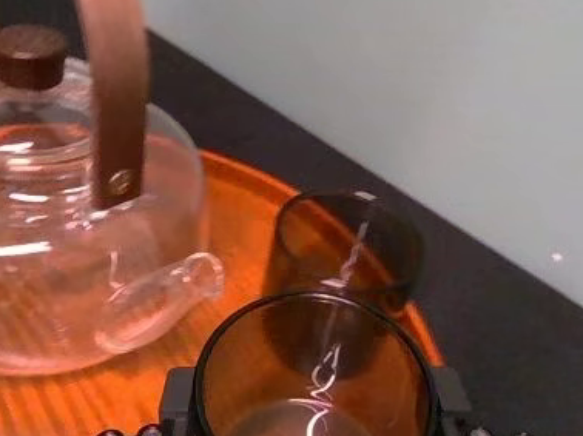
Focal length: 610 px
If I'm looking through this camera, how far away is the tray located at column 26, row 418 (mm)? Answer: 236 mm.
